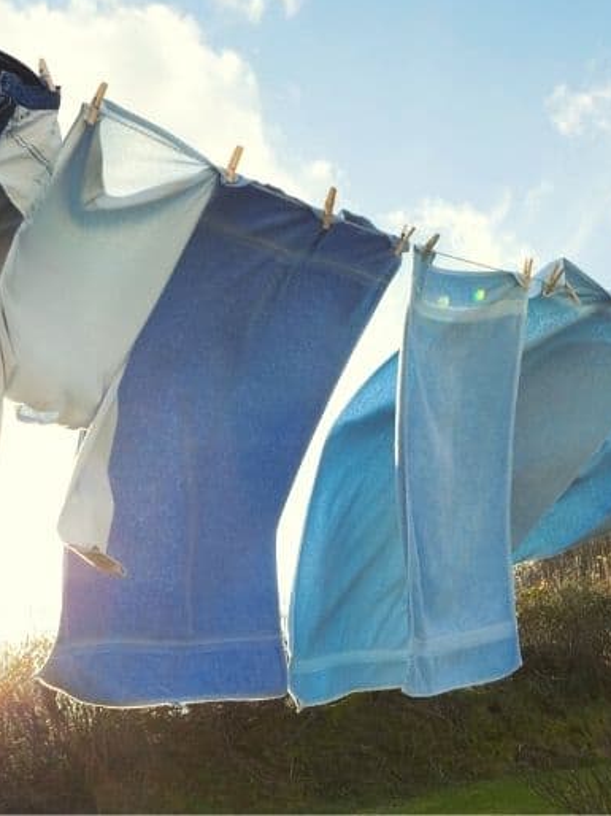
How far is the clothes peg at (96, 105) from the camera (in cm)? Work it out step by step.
Edges: (104, 81), (90, 123)
Actual size: about 11.7 cm
Size in pixels = sqrt((104 - 90)^2 + (123 - 81)^2) = 44 px
Focal length: about 1080 px
Distance from the camera = focal length * actual size / size in pixels = 1080 * 11.7 / 44 = 287.2 cm
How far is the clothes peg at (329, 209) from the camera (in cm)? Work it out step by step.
Edges: (331, 186), (327, 227)
Actual size: about 12.6 cm
Size in pixels = sqrt((331 - 327)^2 + (227 - 186)^2) = 41 px
Distance from the camera = focal length * actual size / size in pixels = 1080 * 12.6 / 41 = 331.9 cm
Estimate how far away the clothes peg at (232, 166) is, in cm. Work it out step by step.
Edges: (238, 145), (228, 183)
Actual size: about 11.1 cm
Size in pixels = sqrt((238 - 228)^2 + (183 - 145)^2) = 39 px
Distance from the camera = focal length * actual size / size in pixels = 1080 * 11.1 / 39 = 307.4 cm
